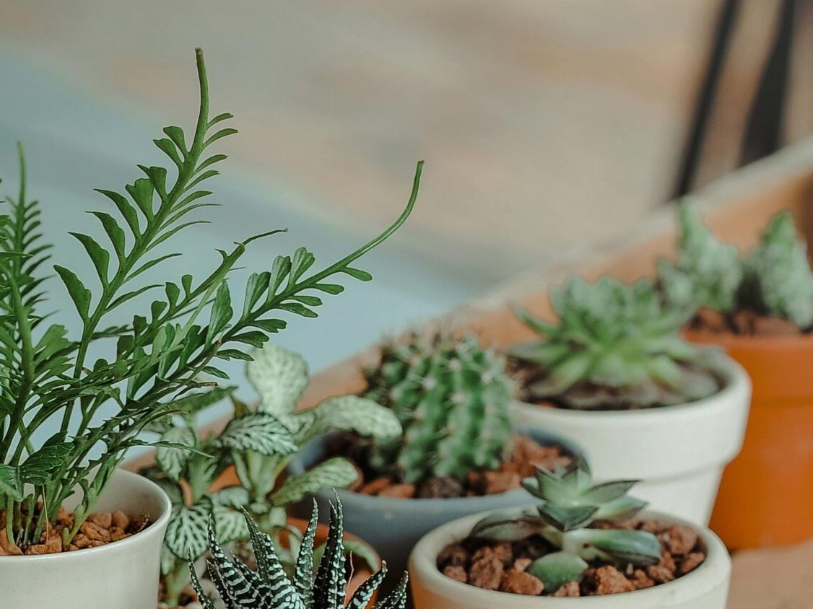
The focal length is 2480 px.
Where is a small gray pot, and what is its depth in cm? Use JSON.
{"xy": [411, 518], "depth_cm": 81.3}
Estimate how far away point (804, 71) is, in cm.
144.8
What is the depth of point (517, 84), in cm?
132.8
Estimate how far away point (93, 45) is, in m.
1.161
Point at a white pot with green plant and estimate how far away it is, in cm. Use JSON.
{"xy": [6, 491], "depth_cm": 64.7}
